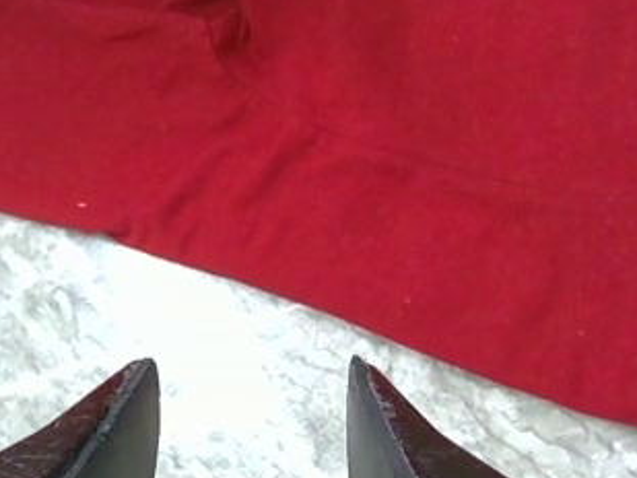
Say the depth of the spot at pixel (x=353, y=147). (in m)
0.349
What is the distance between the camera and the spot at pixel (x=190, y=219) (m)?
0.362
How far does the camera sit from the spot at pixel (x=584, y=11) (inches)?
13.1
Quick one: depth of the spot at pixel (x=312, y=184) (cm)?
35.1
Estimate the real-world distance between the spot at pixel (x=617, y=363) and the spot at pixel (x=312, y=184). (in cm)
14.1
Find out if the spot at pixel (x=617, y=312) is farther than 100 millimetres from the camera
Yep.
